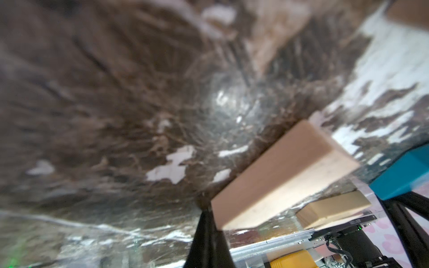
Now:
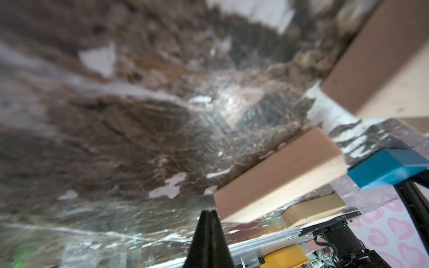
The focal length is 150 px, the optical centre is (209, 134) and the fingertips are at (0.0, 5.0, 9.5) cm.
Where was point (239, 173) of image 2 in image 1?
[257, 153]
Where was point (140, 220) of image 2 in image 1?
[138, 211]
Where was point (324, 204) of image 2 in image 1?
[346, 202]
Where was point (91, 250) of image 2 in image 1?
[83, 247]
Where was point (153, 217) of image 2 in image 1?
[153, 209]
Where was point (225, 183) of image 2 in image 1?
[240, 168]
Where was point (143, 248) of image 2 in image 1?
[143, 247]
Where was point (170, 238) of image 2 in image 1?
[173, 237]
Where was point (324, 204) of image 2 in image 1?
[345, 202]
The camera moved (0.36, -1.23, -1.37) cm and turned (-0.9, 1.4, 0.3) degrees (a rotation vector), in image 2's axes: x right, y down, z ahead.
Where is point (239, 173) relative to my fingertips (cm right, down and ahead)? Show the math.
Same point in image 1: (257, 153)
Lens distortion: small
Corrected for the turn = (257, 153) rotated by (0.9, -1.4, -0.3) degrees = (253, 150)
Disparity in y = 150 - 173 = -23 px
Pixels from centre = 150 - 134 = 16 px
Depth = (focal length · move down - pixels from centre · move ahead) / disparity = (150 · (-1.23) - 16 · (-1.37)) / (-23) = (-184.5 - (-21.92)) / (-23) = -162.58 / (-23) = 7.1 cm
Right of the camera = (x - centre x) · depth / focal length = (239 - 209) · 7.1 / 150 = 1.4 cm
Down from the camera = (y - centre y) · depth / focal length = (173 - 134) · 7.1 / 150 = 1.8 cm
Offset = (right, down, depth) - fingertips = (1.4, 1.8, 7.1) - (0.0, 5.0, 9.5) = (1.4, -3.2, -2.4) cm
Between the fingers? no
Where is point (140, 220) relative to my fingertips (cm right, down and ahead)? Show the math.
Same point in image 1: (138, 211)
Lens distortion: small, but non-square pixels can throw off triangulation
Estimated depth ≈ 8.6 cm
Right of the camera ≈ -3.9 cm
Down from the camera ≈ 4.6 cm
Offset = (right, down, depth) - fingertips = (-3.9, 4.6, 8.6) - (0.0, 5.0, 9.5) = (-3.9, -0.4, -0.9) cm
Between the fingers? maybe
